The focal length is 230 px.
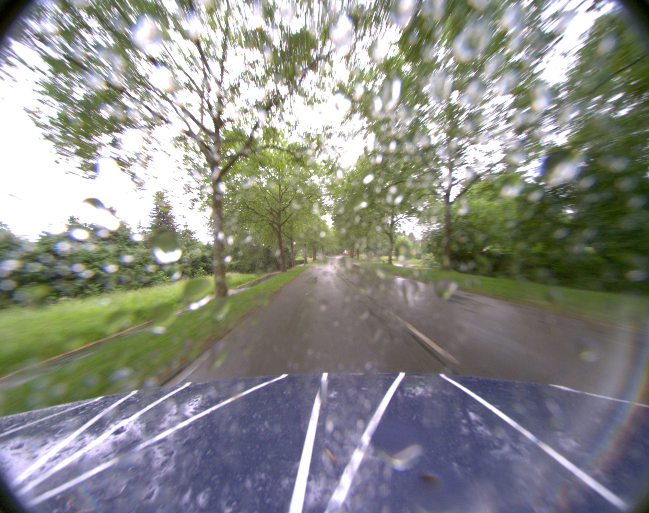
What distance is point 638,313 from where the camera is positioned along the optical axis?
477 cm

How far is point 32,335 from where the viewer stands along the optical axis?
8.08 meters

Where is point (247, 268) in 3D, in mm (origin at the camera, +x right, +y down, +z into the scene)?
(-16174, 1925, 46840)

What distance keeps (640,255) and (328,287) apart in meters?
14.5

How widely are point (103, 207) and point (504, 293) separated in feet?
112

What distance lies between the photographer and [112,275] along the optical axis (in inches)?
856

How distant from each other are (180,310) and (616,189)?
25951mm

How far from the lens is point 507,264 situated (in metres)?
19.3

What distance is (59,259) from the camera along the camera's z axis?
1768 cm

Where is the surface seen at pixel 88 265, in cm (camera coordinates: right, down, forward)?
(-2010, 55, 1931)

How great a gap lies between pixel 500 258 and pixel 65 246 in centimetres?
3574

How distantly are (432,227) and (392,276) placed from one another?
10521 millimetres

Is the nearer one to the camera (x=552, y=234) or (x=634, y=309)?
(x=634, y=309)

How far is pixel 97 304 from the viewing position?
15.3 metres

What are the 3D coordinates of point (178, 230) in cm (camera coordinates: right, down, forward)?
(-2344, -457, 3618)

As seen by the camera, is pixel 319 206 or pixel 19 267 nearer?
pixel 19 267

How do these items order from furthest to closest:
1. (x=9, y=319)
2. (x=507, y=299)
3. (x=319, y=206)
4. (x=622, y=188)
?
(x=319, y=206)
(x=622, y=188)
(x=9, y=319)
(x=507, y=299)

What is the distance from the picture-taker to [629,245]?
33.4 feet

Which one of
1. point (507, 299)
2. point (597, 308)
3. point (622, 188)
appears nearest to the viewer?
point (597, 308)

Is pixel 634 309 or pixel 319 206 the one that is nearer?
pixel 634 309

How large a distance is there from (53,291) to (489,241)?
1412 inches

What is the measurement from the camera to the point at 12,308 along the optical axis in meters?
14.7

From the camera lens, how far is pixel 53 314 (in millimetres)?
11707
